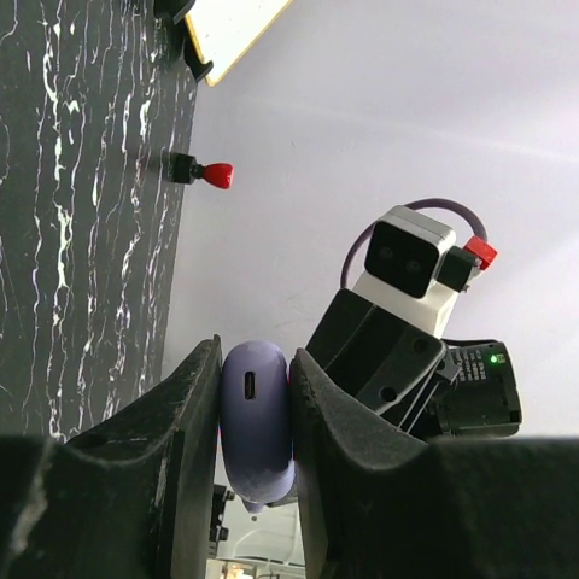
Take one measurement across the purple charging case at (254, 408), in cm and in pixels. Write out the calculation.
Actual size ≈ 4.9 cm
Opposite edges: (250, 341), (260, 506)
Size in pixels = √((260 - 250)² + (506 - 341)²) = 165 px
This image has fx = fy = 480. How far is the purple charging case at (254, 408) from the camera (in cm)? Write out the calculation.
Distance from the camera = focal length × actual size / size in pixels = 480 × 4.9 / 165 = 14.3 cm
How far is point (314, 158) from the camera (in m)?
0.745
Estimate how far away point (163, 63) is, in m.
0.510
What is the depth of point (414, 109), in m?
0.720
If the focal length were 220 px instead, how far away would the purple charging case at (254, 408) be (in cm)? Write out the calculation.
Distance from the camera = focal length × actual size / size in pixels = 220 × 4.9 / 165 = 6.5 cm
